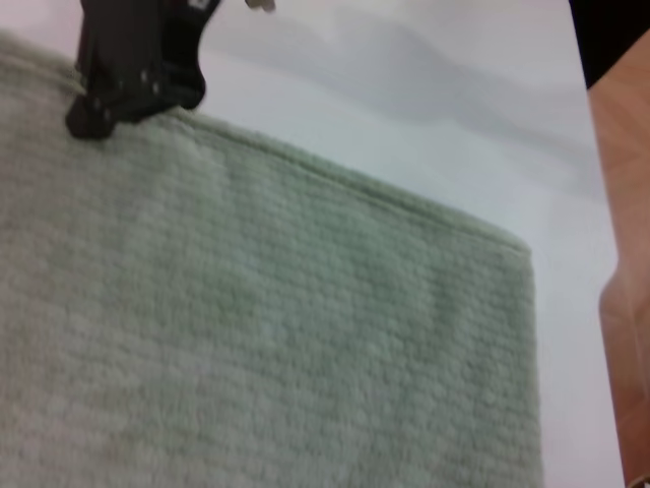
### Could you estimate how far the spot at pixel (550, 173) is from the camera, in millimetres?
462

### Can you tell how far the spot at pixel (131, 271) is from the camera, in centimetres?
28.6

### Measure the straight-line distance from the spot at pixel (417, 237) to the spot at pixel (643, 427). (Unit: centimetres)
133.4

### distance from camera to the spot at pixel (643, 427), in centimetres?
142.6

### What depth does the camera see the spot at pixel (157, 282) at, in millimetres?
287

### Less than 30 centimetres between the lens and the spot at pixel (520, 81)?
no

